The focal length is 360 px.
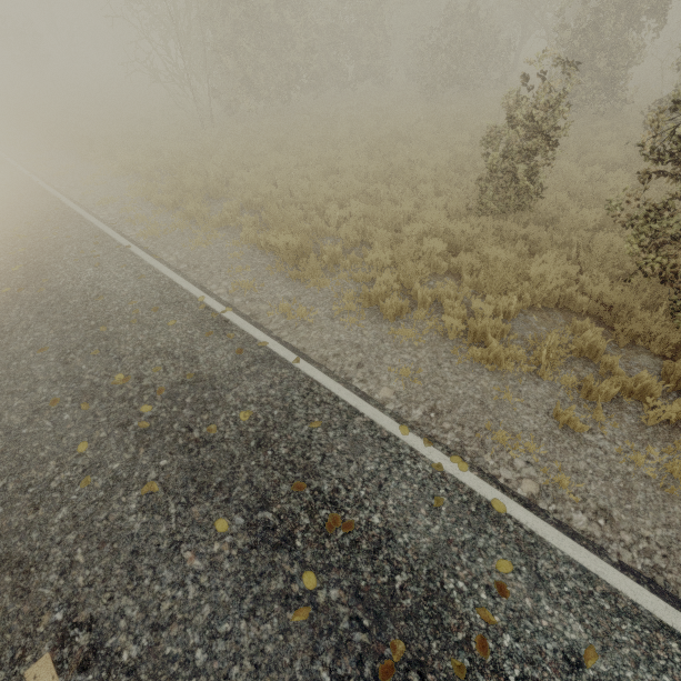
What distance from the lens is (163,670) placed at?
2720 millimetres

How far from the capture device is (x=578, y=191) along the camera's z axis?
31.4ft

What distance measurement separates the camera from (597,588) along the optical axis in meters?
3.03

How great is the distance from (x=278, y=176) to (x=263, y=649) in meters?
11.4

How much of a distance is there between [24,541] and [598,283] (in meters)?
8.92

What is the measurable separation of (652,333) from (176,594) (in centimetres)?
698

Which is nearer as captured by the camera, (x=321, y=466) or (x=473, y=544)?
(x=473, y=544)

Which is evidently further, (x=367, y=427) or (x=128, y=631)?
(x=367, y=427)

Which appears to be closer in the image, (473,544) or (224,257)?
(473,544)

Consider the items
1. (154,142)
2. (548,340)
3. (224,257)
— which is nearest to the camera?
(548,340)

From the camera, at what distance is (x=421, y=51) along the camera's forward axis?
1813cm

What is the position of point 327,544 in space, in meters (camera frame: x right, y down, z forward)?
(-0.12, 1.94, 3.34)

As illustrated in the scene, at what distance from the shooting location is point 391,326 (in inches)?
236

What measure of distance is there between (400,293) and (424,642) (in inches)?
200

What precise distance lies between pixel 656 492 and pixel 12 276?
11.1 m

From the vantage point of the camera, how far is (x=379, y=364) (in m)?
5.34

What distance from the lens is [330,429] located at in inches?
171

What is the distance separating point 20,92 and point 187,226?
33.8 m

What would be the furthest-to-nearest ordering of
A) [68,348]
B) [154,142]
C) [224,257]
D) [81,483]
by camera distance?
[154,142] > [224,257] > [68,348] > [81,483]

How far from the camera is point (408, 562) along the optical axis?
3.21 m

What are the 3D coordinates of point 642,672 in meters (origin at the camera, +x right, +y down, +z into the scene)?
(2.27, 2.50, 2.61)

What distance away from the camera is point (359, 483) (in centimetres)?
379
